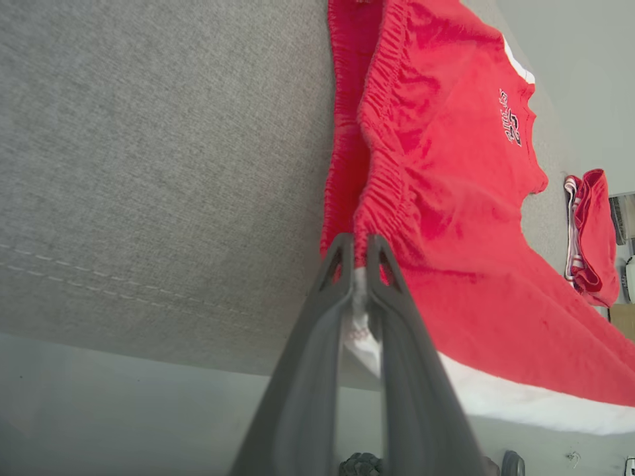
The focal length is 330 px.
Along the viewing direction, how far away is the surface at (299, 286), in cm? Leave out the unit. 17.9
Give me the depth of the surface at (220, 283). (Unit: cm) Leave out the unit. 15.9
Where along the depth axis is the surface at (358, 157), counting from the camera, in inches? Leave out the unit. 6.7
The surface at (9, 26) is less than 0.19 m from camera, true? yes
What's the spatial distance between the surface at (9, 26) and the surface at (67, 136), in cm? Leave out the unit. 3.9
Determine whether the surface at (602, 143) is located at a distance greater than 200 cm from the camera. no
